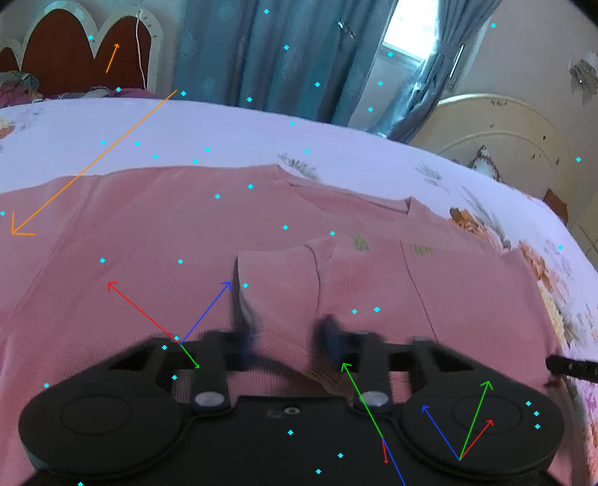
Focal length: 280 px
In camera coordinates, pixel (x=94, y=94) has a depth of 88.0 cm.
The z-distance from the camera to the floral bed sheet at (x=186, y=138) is 30.4 cm.
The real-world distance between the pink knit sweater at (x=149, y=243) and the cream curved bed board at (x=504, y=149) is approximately 176.3 cm.
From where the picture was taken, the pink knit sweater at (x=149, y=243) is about 17.7 cm away.
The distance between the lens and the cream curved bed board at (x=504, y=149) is 117.7 cm.
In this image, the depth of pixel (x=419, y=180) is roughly 37.4 cm.
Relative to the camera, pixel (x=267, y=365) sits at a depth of 13.7 cm.
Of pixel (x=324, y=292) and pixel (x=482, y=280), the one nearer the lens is pixel (x=324, y=292).
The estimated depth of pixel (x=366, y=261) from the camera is 21.8 cm.
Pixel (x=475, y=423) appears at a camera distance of 4.4 cm.
